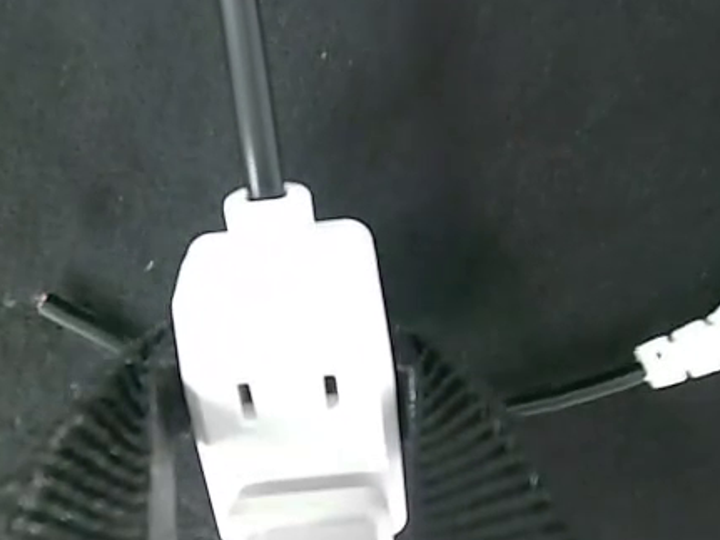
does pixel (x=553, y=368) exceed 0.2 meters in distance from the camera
No.
